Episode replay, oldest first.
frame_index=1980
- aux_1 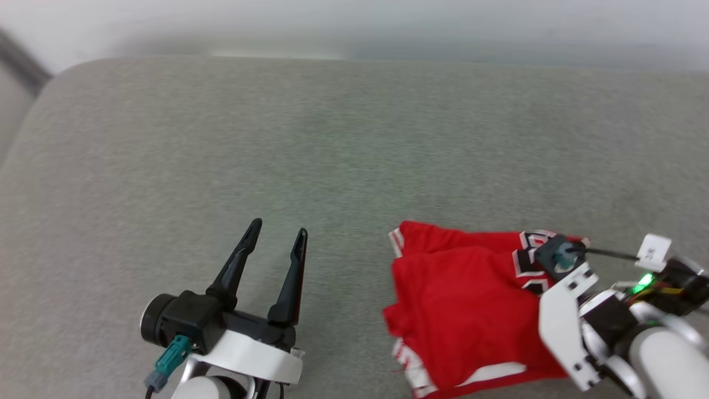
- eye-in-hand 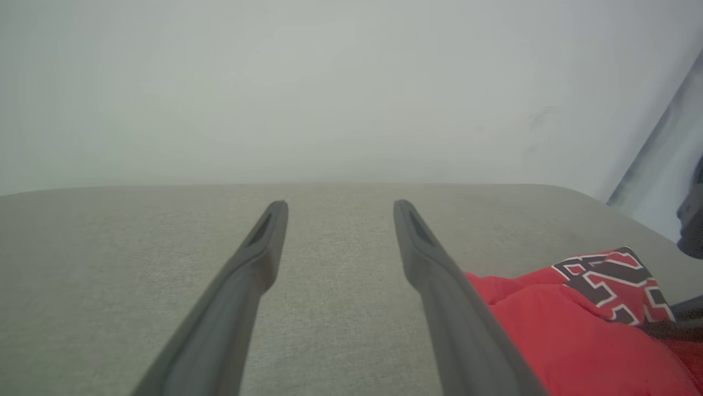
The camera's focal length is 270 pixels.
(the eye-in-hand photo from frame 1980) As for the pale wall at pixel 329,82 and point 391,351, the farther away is the pale wall at pixel 329,82.
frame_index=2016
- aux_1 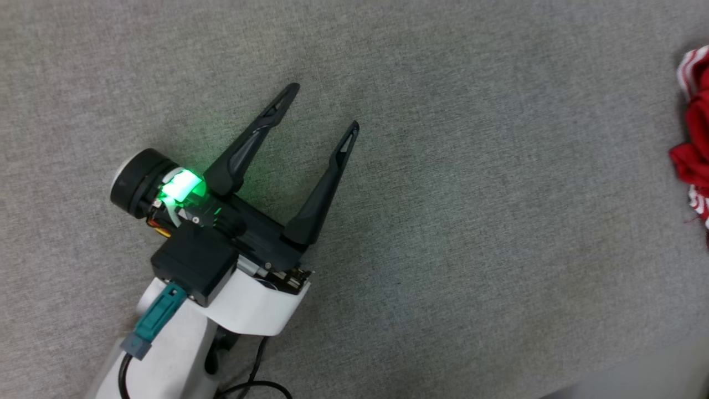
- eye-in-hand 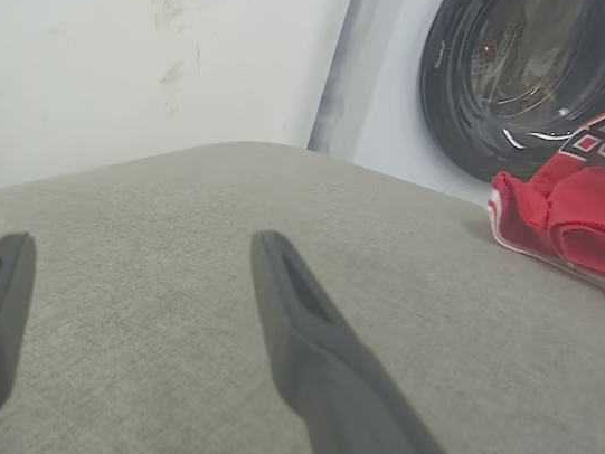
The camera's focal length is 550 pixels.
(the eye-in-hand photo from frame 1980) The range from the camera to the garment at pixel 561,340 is 197 mm.
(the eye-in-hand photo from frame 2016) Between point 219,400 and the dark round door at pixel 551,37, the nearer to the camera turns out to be point 219,400.
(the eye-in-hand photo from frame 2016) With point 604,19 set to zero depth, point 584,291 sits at -666 mm.
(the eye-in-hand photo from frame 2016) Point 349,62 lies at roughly 1133 mm from the camera.
